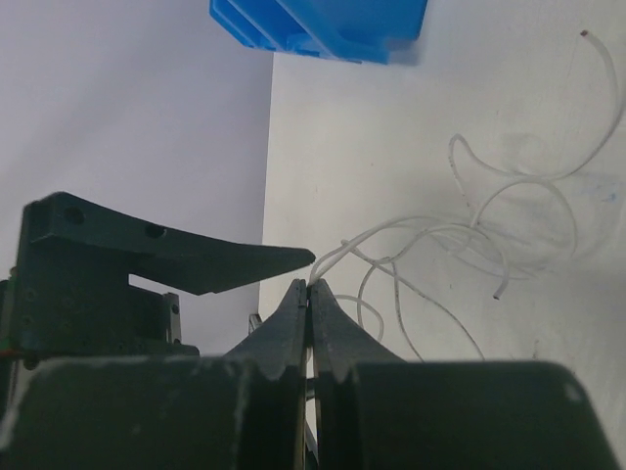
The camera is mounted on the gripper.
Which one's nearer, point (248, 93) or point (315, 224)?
point (315, 224)
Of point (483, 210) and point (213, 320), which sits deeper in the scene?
point (213, 320)
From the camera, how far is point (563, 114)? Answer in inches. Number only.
5.8
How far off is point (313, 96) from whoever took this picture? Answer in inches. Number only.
17.6
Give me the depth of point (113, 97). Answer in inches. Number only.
25.8
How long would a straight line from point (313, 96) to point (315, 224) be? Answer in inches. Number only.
6.0
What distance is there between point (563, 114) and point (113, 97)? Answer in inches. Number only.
27.7
